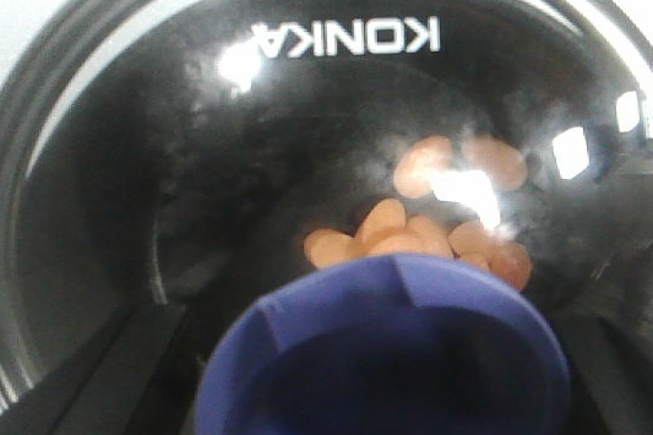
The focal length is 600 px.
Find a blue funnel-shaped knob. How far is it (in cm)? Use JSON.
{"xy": [386, 393], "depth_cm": 9.6}
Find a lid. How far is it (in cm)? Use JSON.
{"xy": [226, 104], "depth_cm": 18.6}
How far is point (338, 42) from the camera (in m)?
0.18
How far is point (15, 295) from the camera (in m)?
0.14
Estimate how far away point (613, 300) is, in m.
0.18
